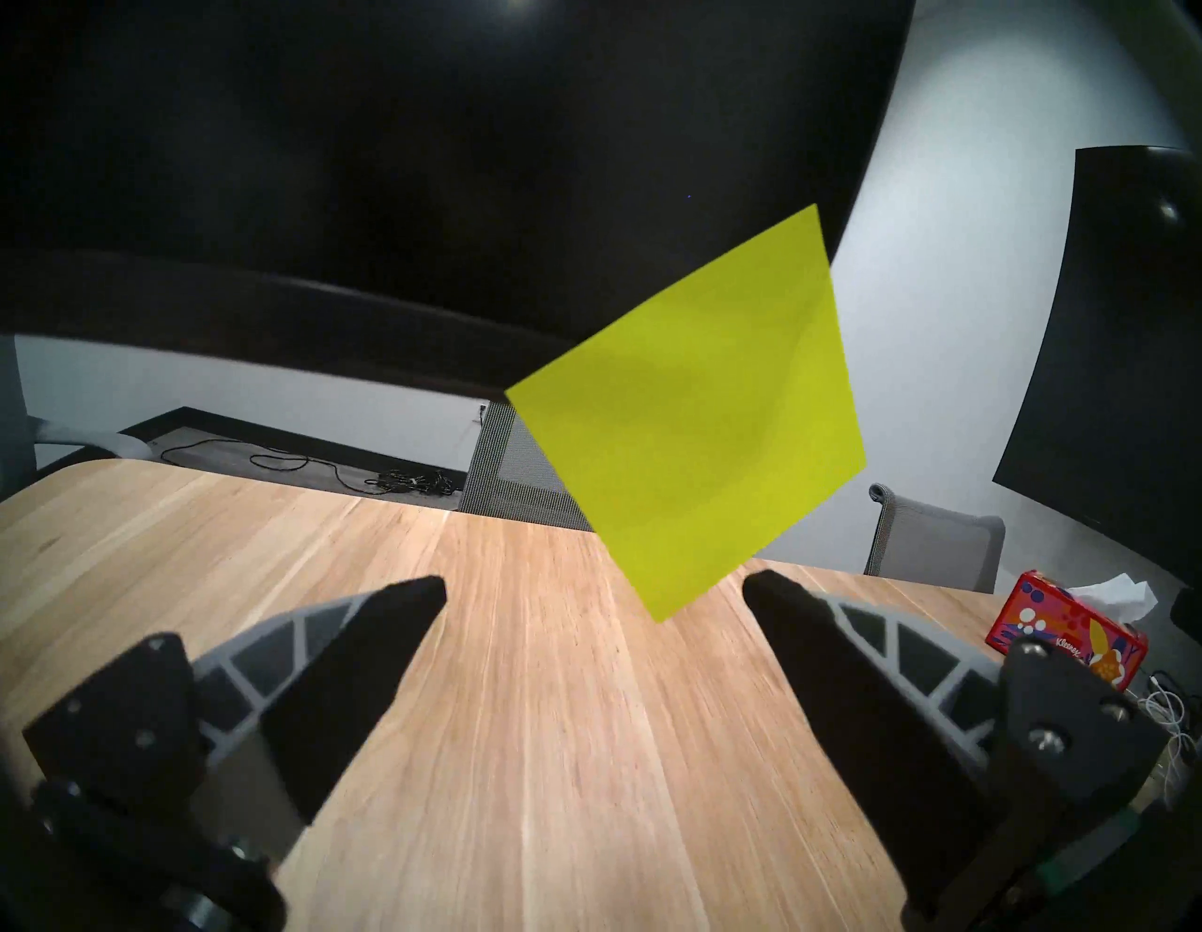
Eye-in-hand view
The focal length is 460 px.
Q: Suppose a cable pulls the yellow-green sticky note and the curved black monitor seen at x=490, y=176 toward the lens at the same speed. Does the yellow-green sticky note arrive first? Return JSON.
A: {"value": "no"}
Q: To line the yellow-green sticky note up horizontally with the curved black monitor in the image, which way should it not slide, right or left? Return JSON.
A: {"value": "right"}
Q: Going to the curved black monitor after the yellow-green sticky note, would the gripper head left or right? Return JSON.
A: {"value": "left"}
